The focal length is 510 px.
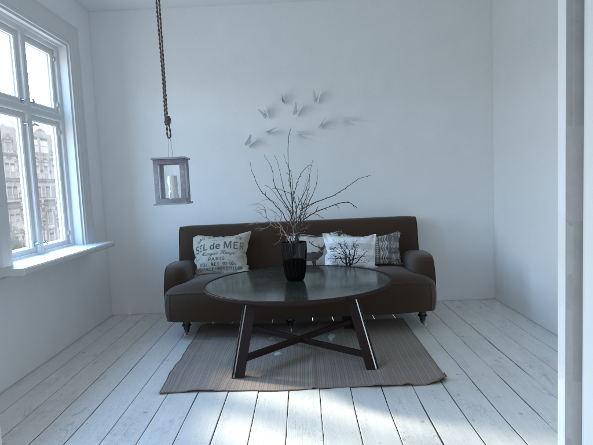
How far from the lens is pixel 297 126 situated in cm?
475

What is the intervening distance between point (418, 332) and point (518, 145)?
1740 millimetres

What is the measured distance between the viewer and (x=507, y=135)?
4.41 metres

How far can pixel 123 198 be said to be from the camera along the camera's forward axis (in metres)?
4.82

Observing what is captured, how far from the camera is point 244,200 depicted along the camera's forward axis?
4.81 metres

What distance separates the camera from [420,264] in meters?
4.06

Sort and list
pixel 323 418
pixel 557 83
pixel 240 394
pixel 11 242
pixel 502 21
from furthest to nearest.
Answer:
1. pixel 502 21
2. pixel 557 83
3. pixel 11 242
4. pixel 240 394
5. pixel 323 418

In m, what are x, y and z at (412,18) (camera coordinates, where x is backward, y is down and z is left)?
(-4.65, -1.93, -1.05)

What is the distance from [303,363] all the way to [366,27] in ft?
10.1

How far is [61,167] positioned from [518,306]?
395 centimetres

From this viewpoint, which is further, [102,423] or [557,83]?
[557,83]

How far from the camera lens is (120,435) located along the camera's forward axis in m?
2.48

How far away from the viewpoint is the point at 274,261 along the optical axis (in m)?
4.56

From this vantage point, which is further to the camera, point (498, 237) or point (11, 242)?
point (498, 237)

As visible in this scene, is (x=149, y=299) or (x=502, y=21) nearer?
(x=502, y=21)

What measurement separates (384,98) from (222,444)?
343 centimetres

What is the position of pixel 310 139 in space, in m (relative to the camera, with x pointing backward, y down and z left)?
(-4.76, -0.85, -0.13)

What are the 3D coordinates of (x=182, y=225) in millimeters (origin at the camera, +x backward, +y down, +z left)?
(-4842, -64, 1079)

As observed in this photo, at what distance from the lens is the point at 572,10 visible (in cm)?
105

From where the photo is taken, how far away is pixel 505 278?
15.1ft

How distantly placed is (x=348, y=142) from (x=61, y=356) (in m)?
2.98

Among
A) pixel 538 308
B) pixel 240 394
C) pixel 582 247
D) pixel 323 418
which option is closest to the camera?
pixel 582 247

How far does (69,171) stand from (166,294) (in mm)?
1302
